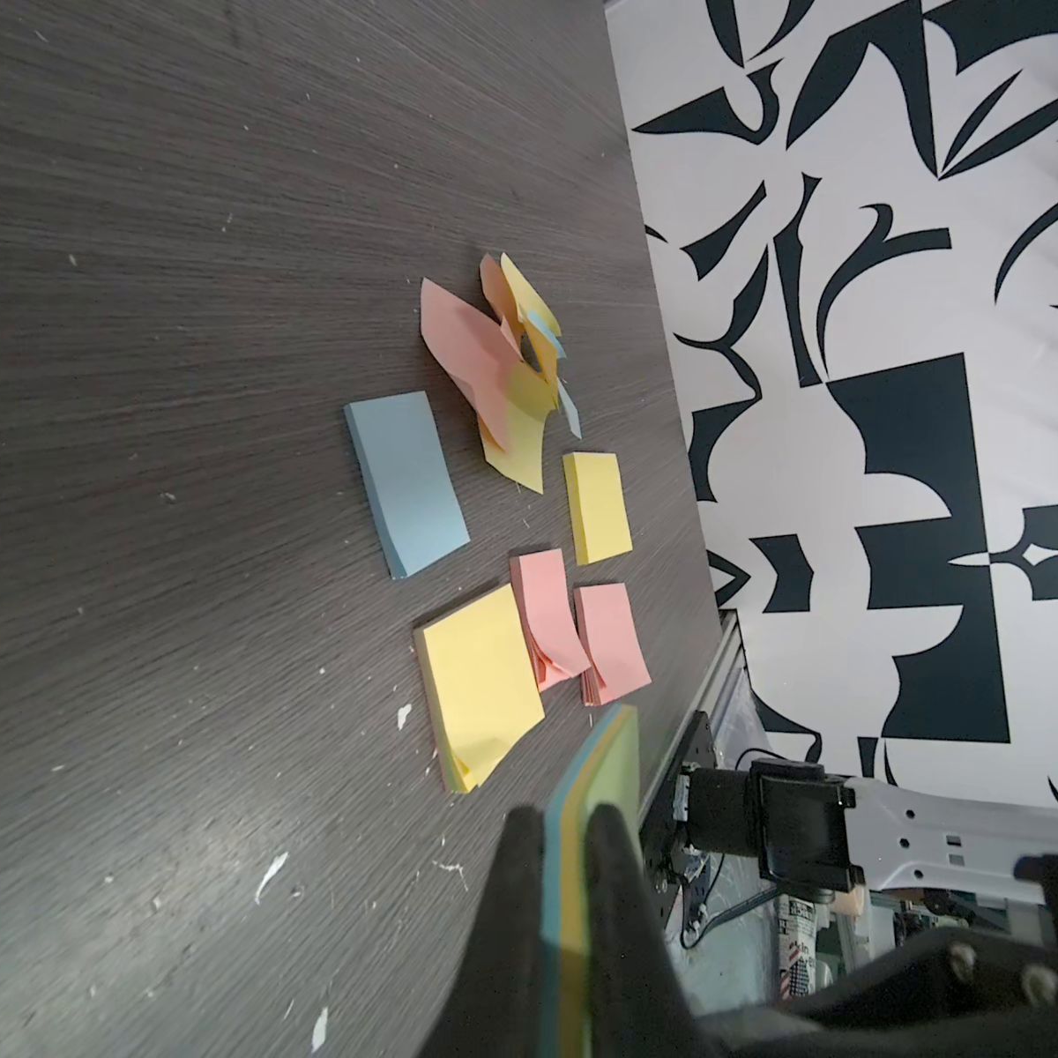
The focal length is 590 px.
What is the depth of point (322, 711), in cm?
23.0
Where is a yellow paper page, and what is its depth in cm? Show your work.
Pixel: (475, 663)
Edges: (460, 608), (498, 762)
Size in pixels = sqrt((498 - 460)^2 + (762 - 608)^2) = 159 px
True size: about 7.6 cm
Distance = focal length * true size / size in pixels = 590 * 7.6 / 159 = 28.2 cm
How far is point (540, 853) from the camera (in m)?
0.081
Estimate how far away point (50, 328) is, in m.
0.168
